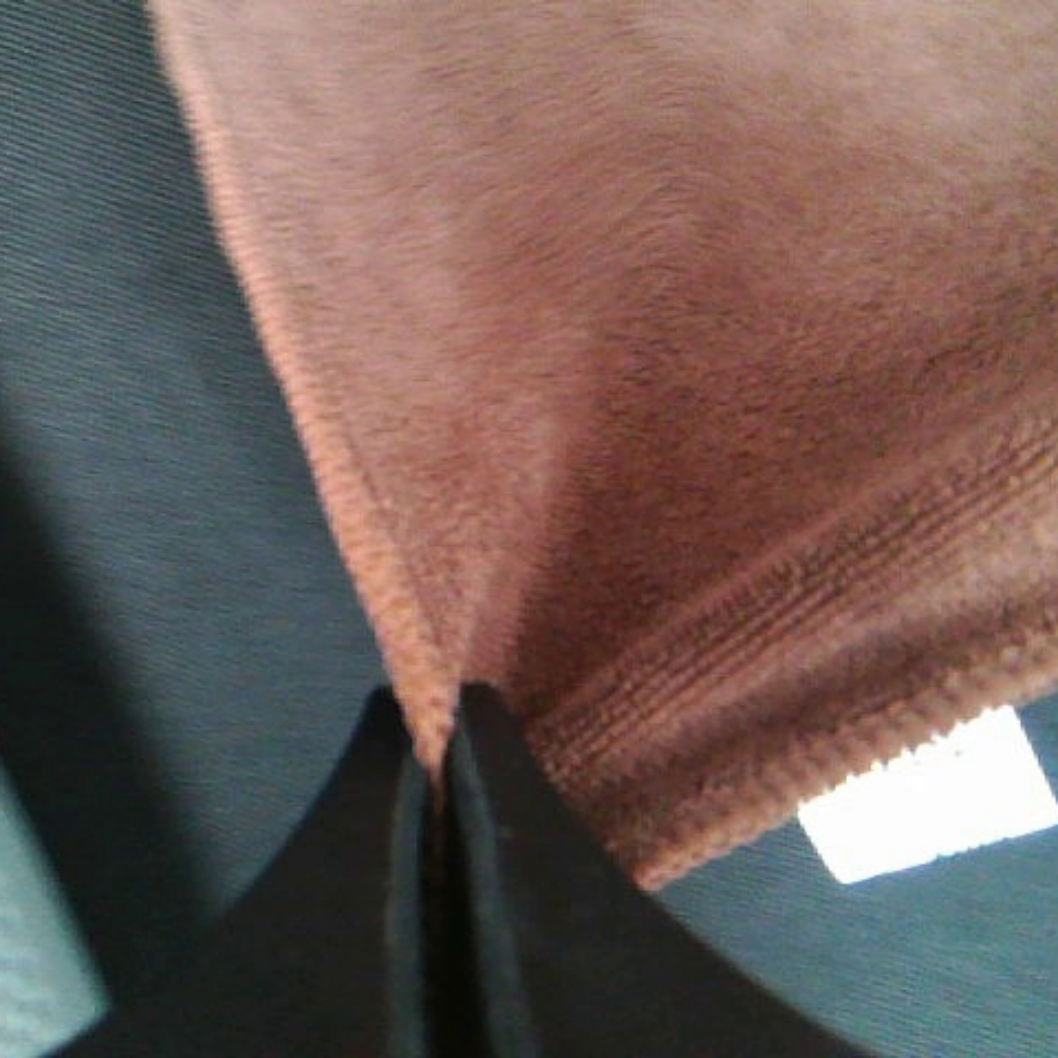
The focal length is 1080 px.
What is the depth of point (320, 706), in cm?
27.1
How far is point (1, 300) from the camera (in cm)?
26.9
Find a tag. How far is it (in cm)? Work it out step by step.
Location: (931, 799)
Endpoints: (823, 863), (1037, 760)
Apparent span = √((1037 − 823)² + (863 − 760)²) = 237 px
Real span ≈ 5.5 cm
Distance from the camera = focal length × real span ÷ apparent span = 1080 × 5.5 ÷ 237 = 25.1 cm
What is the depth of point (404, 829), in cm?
8.8
